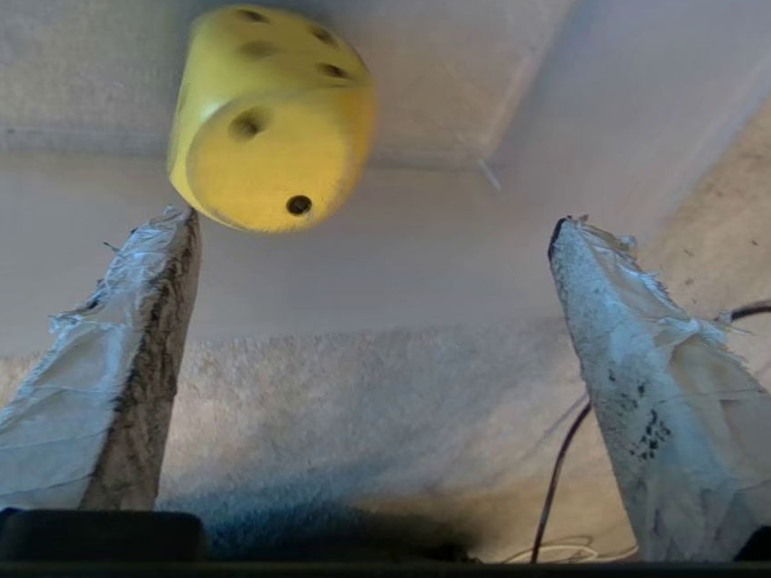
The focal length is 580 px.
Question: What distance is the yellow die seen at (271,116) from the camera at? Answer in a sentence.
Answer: The distance between the lens and the yellow die seen at (271,116) is 14.3 cm.

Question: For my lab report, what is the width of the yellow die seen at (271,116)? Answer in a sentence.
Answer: The breadth of the yellow die seen at (271,116) is about 5.3 cm.

